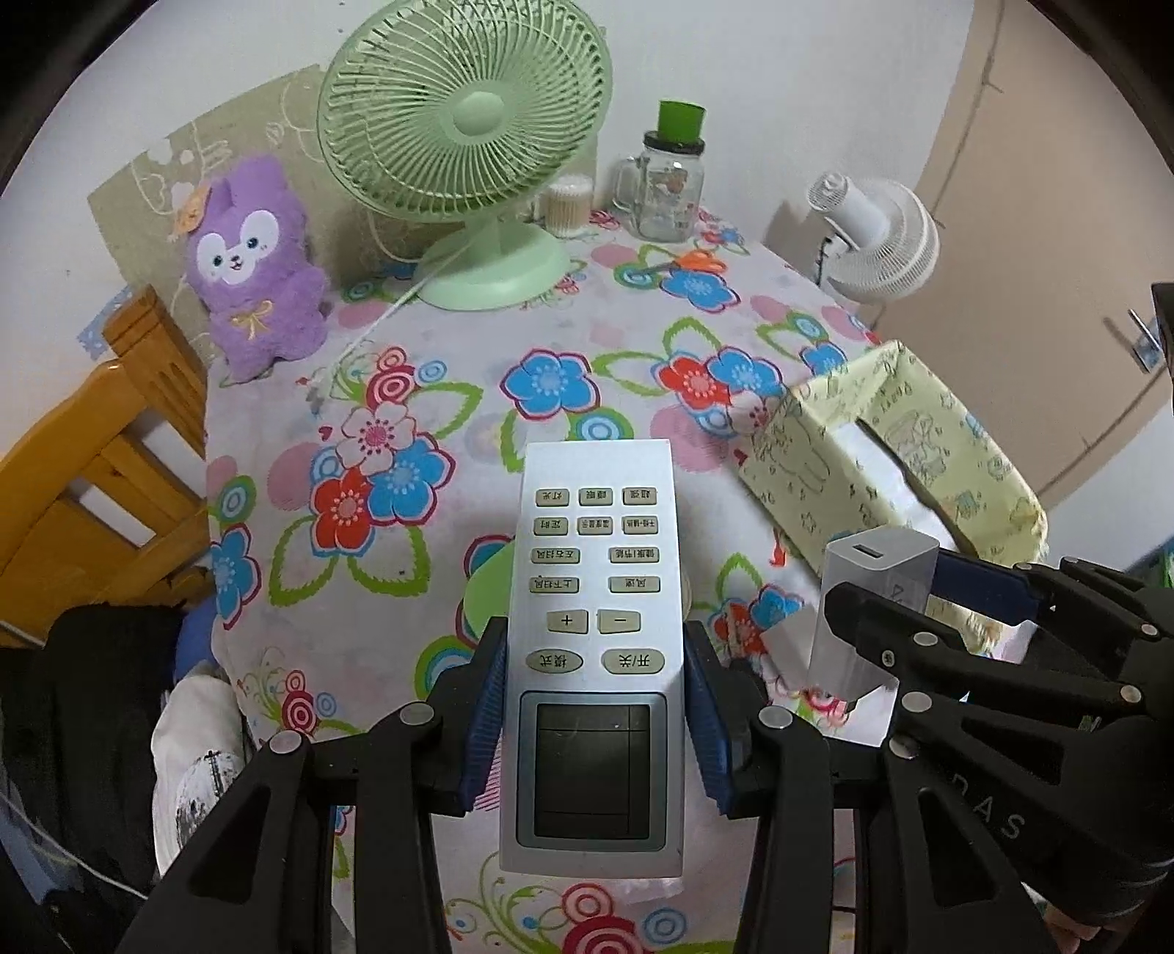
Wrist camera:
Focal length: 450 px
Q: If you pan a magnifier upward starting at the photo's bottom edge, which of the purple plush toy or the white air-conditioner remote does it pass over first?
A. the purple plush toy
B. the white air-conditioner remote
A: B. the white air-conditioner remote
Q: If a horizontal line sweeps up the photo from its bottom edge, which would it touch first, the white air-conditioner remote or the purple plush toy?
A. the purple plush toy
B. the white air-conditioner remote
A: B. the white air-conditioner remote
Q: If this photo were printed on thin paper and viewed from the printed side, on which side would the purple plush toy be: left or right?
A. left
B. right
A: A. left
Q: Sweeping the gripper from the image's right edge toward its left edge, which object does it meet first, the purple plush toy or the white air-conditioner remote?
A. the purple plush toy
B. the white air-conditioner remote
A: B. the white air-conditioner remote
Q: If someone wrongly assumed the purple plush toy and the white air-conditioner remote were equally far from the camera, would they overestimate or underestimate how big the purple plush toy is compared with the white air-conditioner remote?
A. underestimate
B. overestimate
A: A. underestimate
